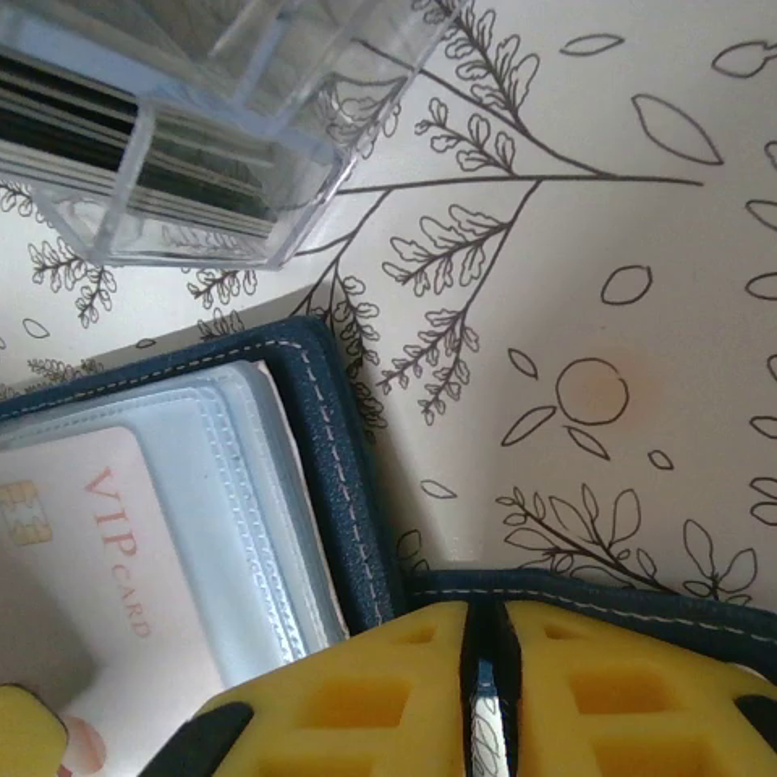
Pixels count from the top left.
[INFO] claw tip to the open card holder at pixel (342, 488) distance: 1.2in
[INFO] horizontal and vertical fingertip correction for the pink VIP card at pixel (99, 552): 2.6in left; 0.0in up
[INFO] the pink VIP card at pixel (99, 552) distance along gripper axis: 0.7in
